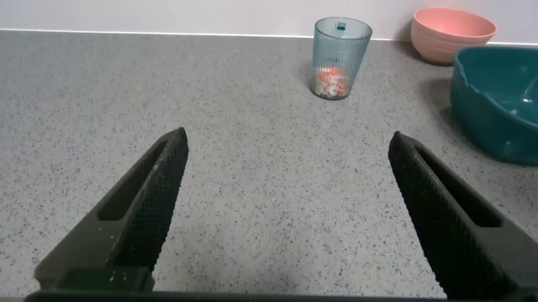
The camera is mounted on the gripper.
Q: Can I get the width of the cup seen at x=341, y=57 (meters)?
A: Probably around 0.076 m.
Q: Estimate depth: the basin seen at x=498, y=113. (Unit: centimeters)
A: It's roughly 32.5 cm from the lens.
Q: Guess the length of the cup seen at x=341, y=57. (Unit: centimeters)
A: Somewhere around 13.8 cm.
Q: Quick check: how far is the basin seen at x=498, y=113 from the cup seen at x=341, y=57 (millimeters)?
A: ~209 mm
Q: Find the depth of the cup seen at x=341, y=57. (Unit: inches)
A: Somewhere near 16.1 in.
